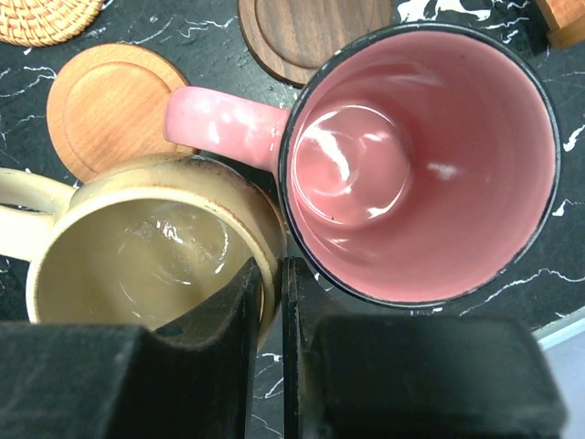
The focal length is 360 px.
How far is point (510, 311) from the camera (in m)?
0.254
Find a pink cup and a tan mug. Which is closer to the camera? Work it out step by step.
Pink cup: pixel (413, 157), depth ≈ 20.1 cm
Tan mug: pixel (132, 247), depth ≈ 16.9 cm
Compare the depths: 16.9 < 20.1
Closer to the camera: tan mug
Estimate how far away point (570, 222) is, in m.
0.244
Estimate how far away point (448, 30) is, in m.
0.100
